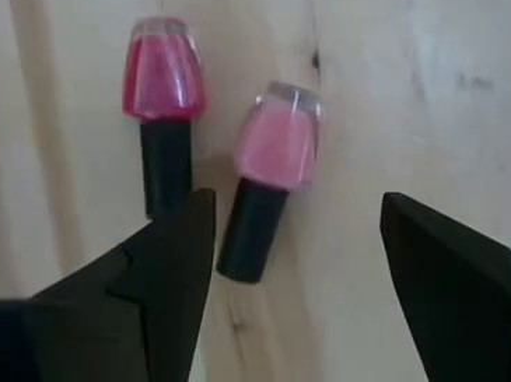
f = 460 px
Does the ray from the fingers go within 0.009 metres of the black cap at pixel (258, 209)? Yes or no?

no

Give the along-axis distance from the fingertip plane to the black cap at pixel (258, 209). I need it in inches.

Still 1.3 inches.

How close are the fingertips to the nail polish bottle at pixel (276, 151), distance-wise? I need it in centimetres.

It measures 4.2 centimetres.

